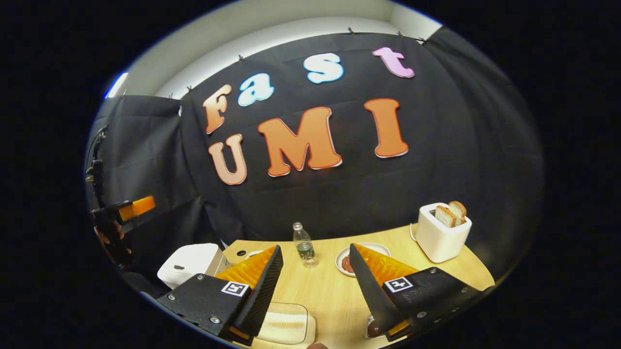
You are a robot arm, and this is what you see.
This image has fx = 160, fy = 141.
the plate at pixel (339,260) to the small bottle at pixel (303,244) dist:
6.5 inches
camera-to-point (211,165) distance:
37.1 inches
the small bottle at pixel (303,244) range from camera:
19.7 inches
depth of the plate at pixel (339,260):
19.9 inches
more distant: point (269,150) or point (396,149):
point (269,150)
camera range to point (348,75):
24.4 inches
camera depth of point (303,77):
26.1 inches
